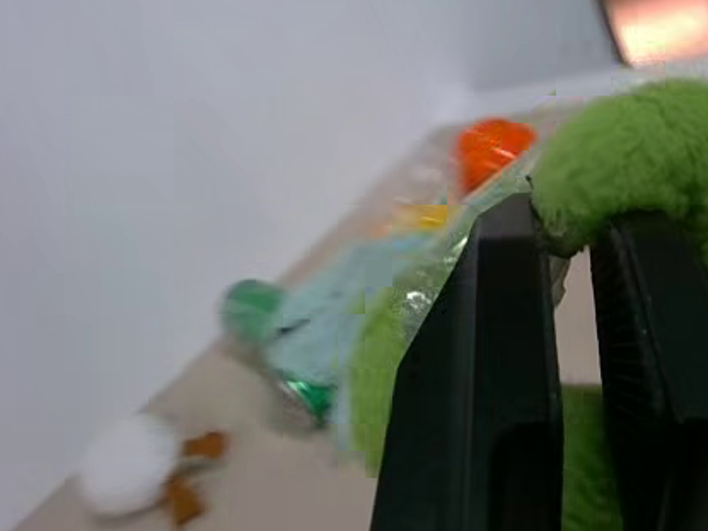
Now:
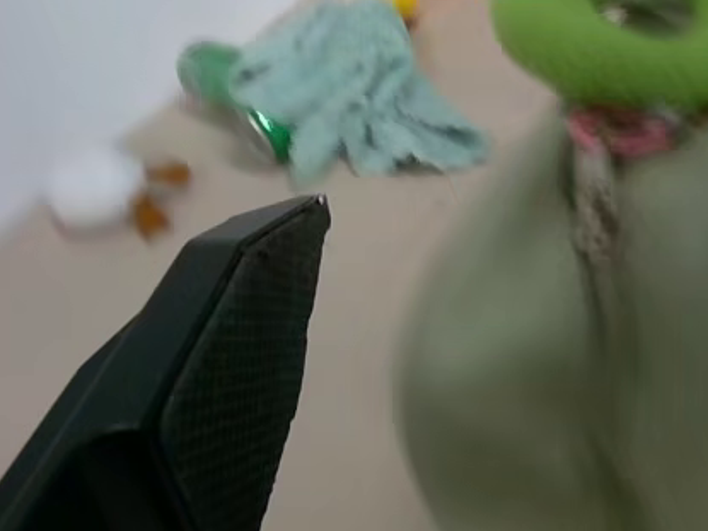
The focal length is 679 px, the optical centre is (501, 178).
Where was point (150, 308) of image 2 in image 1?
on the gripper
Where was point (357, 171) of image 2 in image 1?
hidden
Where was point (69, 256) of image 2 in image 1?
out of view
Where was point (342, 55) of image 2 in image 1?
[381, 301]
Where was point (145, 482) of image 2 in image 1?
on the gripper
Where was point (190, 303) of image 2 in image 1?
on the gripper
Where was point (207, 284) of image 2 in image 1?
on the gripper
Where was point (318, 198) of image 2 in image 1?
on the gripper
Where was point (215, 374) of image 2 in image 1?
on the gripper
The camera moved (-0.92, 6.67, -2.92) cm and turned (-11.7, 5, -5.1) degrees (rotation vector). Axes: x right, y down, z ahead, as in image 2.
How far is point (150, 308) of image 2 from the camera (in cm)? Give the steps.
Same point in image 1: it moves with the camera, so can't triangulate
Estimated depth ~ 6.9 cm
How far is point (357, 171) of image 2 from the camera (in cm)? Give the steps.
Same point in image 1: hidden, so can't triangulate
Estimated depth ~ 45.5 cm
